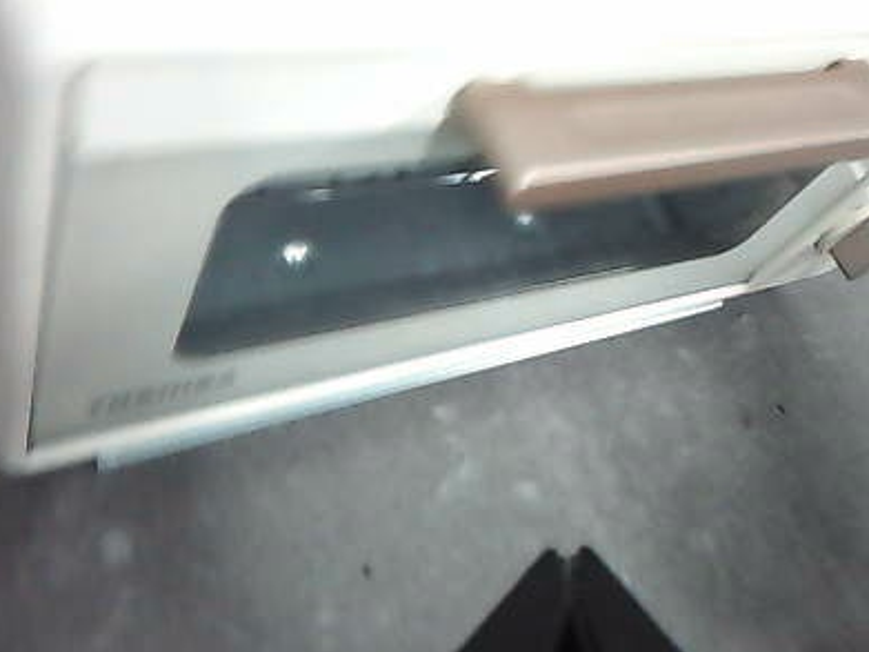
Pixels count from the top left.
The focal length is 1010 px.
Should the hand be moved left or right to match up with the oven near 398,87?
It's left for the oven near 398,87.
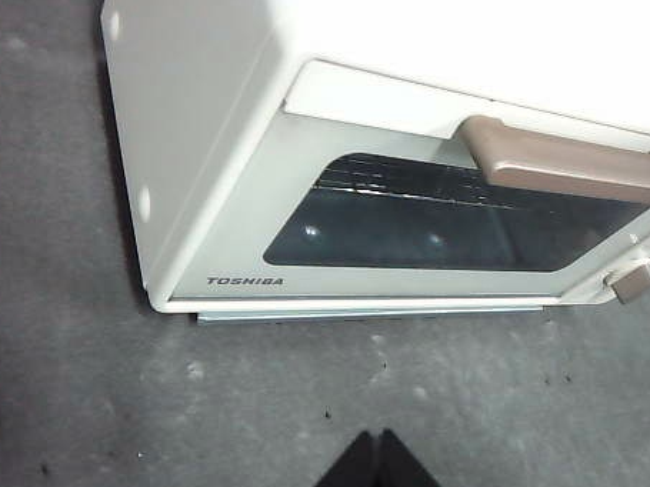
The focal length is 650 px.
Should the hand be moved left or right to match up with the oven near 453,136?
It's right for the oven near 453,136.
